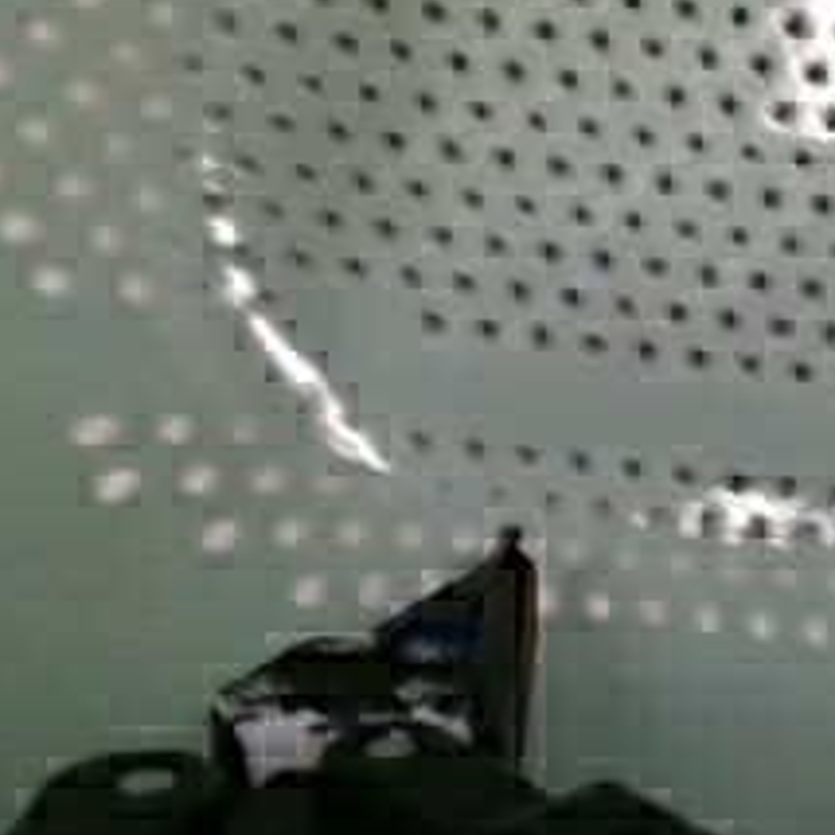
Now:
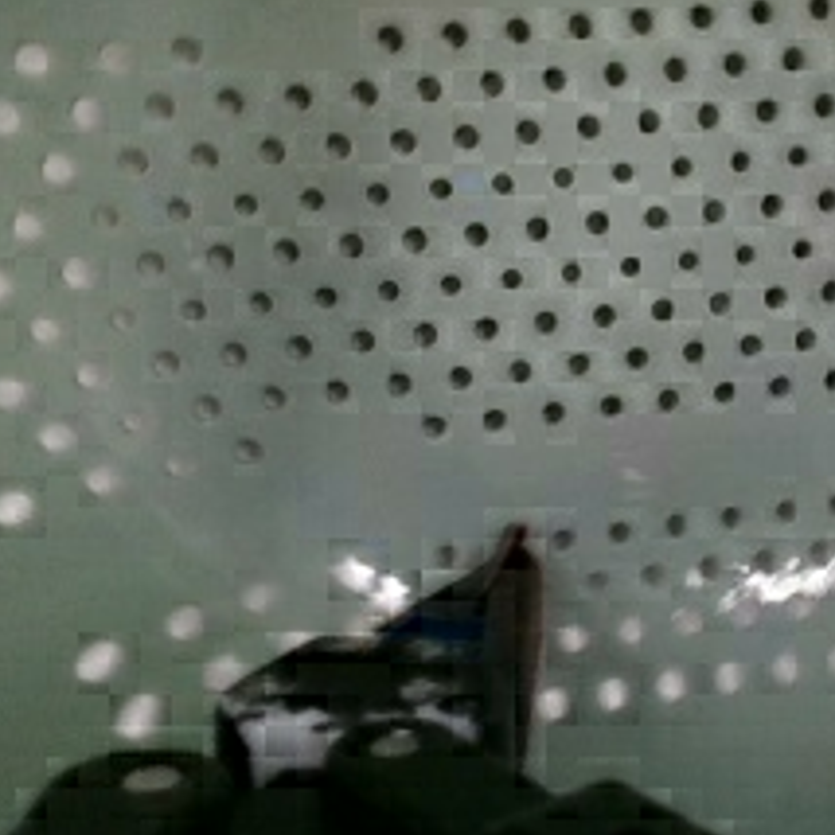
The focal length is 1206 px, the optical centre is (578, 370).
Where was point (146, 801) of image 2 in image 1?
on the gripper
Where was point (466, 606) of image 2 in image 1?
on the gripper
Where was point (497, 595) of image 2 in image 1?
on the gripper
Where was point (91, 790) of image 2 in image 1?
on the gripper
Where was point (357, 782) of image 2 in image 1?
on the gripper
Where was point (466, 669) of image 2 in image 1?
on the gripper
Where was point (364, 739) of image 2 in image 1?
on the gripper
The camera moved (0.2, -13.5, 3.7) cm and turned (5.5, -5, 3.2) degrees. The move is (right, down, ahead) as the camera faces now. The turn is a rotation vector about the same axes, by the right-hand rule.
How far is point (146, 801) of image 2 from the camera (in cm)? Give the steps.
In image 1: it moves with the camera, so can't triangulate
Depth by eye ≈ 9.5 cm
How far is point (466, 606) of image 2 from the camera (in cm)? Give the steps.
In image 1: it moves with the camera, so can't triangulate
Depth by eye ≈ 13.6 cm
